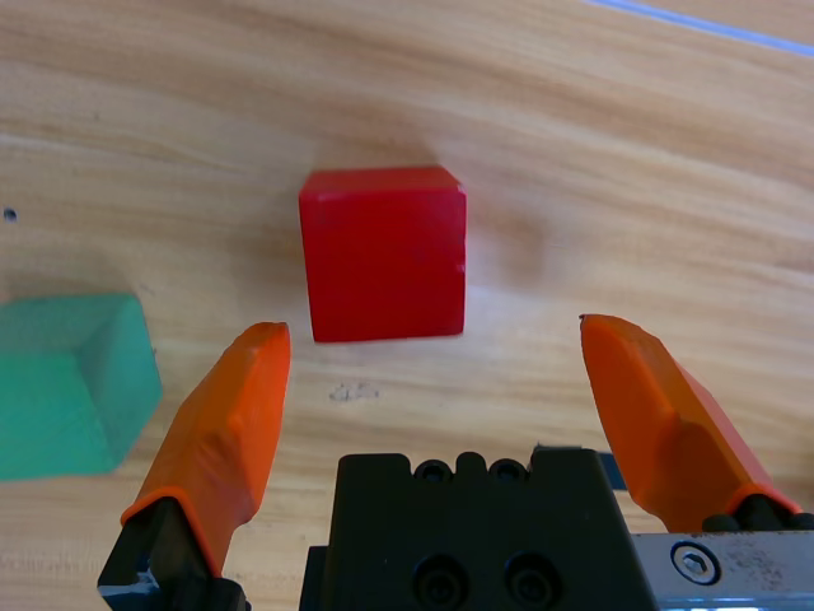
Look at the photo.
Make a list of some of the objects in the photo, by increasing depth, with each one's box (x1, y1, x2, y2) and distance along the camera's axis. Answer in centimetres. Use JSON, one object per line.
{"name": "red cube", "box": [299, 167, 466, 342], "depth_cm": 12.2}
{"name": "green block", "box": [0, 294, 162, 480], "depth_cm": 13.0}

